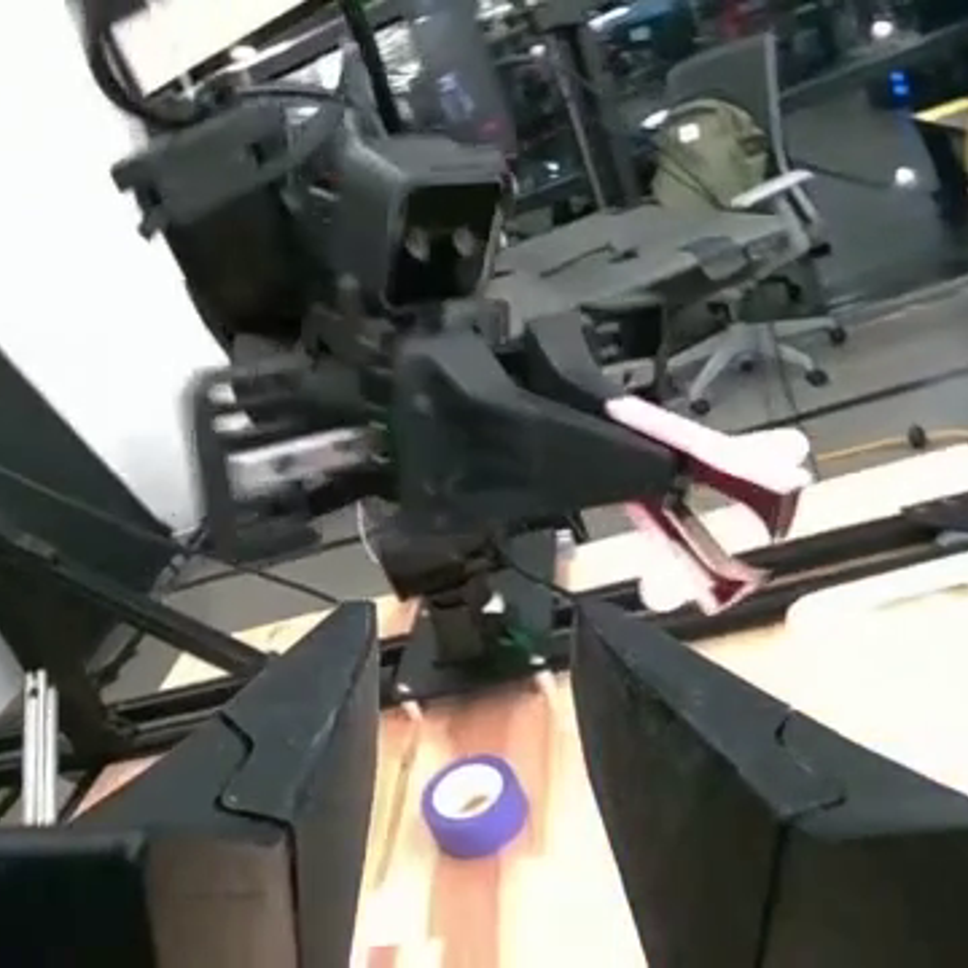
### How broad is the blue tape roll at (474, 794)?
Around 6.0 centimeters.

